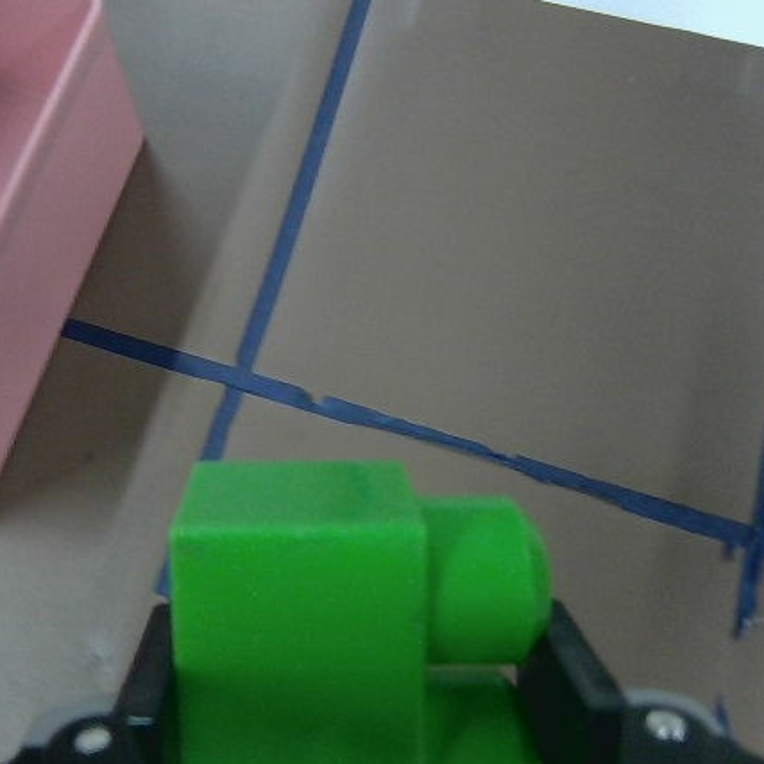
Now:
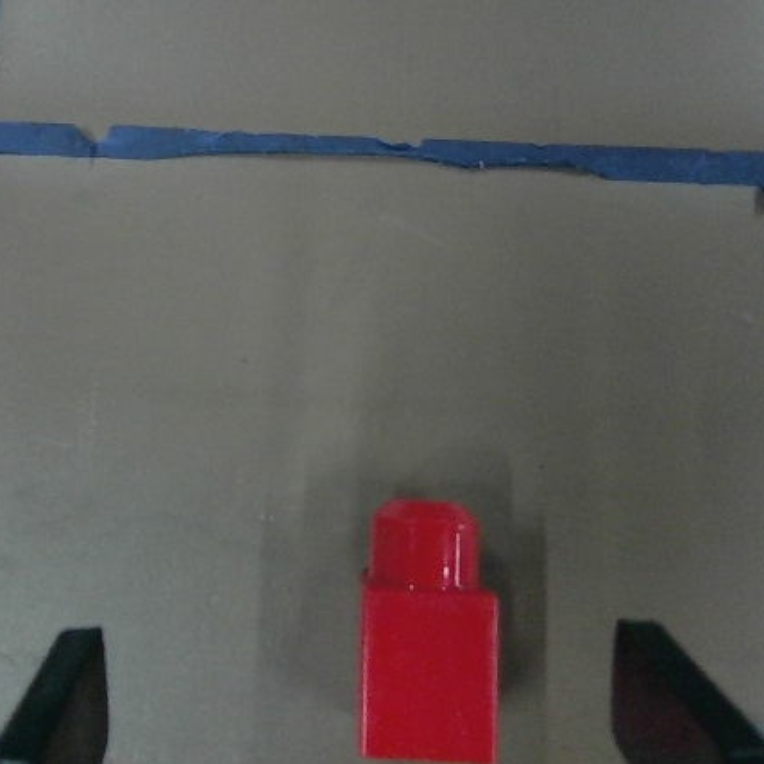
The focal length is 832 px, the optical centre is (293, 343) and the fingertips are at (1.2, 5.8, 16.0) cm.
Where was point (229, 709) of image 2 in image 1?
out of view
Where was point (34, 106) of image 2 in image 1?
[283, 371]
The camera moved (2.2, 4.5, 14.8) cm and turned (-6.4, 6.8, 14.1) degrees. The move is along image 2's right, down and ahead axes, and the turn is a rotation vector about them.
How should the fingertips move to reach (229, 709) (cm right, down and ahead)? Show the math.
In image 1: out of view, so can't triangulate
Depth by eye ≈ 21.9 cm
Right of the camera = (x - centre x) * depth / focal length = (229 - 293) * 21.9 / 832 = -1.7 cm
Down from the camera = (y - centre y) * depth / focal length = (709 - 343) * 21.9 / 832 = 9.6 cm
From the fingertips = (right, down, depth) - fingertips = (-1.7, 9.6, 21.9) - (1.2, 5.8, 16.0) = (-2.9, 3.8, 5.9) cm
Between the fingers? no
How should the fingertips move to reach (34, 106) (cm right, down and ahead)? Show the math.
In image 1: (283, 371)
Lens distortion: small
Corrected for the turn = (283, 371) rotated by (6.4, -6.8, -14.1) degrees = (180, 292)
Parallax in y = 292 - 106 = 186 px
Pixels from centre = 292 - 343 = -51 px
Depth = (focal length * move down - pixels from centre * move ahead) / parallax = (832 * 4.5 - (-51) * 14.8) / 186 = (3744 - (-754.8)) / 186 = 4498.8 / 186 = 24.2 cm
Right of the camera = (x - centre x) * depth / focal length = (34 - 293) * 24.2 / 832 = -7.5 cm
Down from the camera = (y - centre y) * depth / focal length = (106 - 343) * 24.2 / 832 = -6.9 cm
From the fingertips = (right, down, depth) - fingertips = (-7.5, -6.9, 24.2) - (1.2, 5.8, 16.0) = (-8.7, -12.7, 8.2) cm
Between the fingers? no
